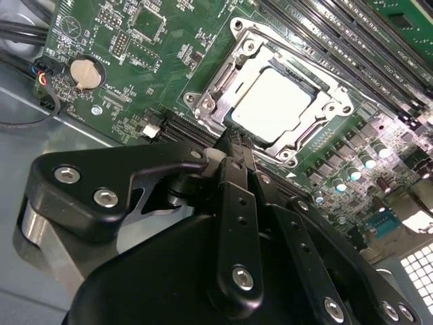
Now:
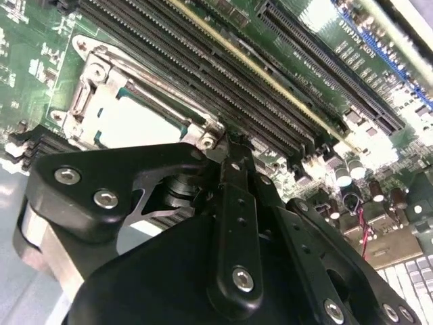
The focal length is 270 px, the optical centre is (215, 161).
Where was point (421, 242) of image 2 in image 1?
out of view
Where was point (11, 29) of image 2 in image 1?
[175, 17]
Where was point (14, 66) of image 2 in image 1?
[164, 51]
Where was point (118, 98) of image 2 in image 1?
[261, 71]
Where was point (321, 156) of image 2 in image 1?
out of view
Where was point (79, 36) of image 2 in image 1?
[236, 17]
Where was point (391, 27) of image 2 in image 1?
out of view
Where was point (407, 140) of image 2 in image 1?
out of view
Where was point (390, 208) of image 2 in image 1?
out of view
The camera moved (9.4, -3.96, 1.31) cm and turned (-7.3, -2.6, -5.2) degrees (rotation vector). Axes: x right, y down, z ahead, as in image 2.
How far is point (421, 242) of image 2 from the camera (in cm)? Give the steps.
Same point in image 1: out of view, so can't triangulate
Estimated depth ~ 15.4 cm
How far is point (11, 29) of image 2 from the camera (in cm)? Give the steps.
Same point in image 1: (175, 17)
Lens distortion: small
Corrected for the turn = (175, 17) rotated by (7.3, 2.6, 5.2) degrees = (201, -33)
Parallax in x = 201 - 11 = 190 px
Pixels from centre = 201 - 215 = -14 px
Depth = (focal length * move right - pixels from centre * move ahead) / parallax = (270 * 9.4 - (-14) * 1.31) / 190 = (2538 - (-18.34)) / 190 = 2556.34 / 190 = 13.5 cm
